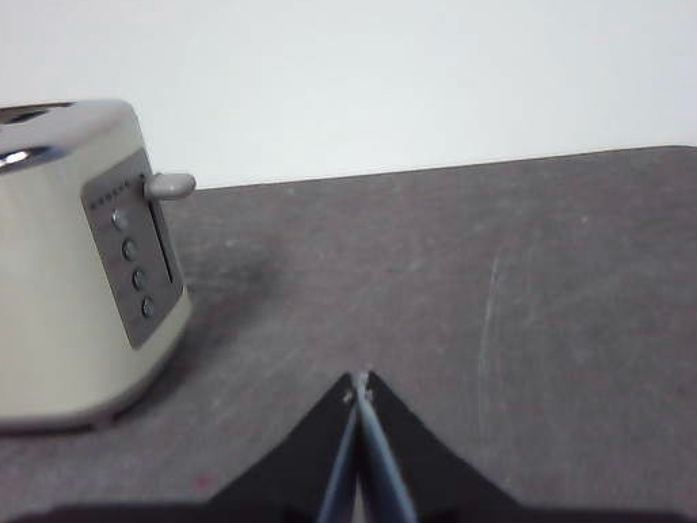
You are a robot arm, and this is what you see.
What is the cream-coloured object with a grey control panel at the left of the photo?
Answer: A toaster
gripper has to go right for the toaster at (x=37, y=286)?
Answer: No
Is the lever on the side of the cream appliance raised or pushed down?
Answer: The lever is raised, at the top of its slot.
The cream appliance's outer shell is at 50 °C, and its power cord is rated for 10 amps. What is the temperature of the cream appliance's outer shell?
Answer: 50 °C
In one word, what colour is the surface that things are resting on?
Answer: Grey
